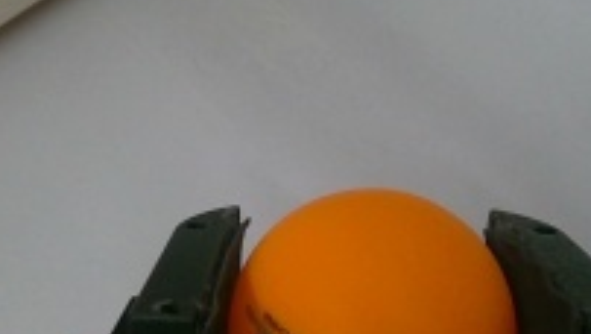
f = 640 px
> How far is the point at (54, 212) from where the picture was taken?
15.7 cm
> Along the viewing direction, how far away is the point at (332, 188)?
14.9 cm
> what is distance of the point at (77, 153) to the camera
16.5 cm
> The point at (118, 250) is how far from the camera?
14.9 cm
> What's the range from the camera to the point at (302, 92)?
16.5 cm
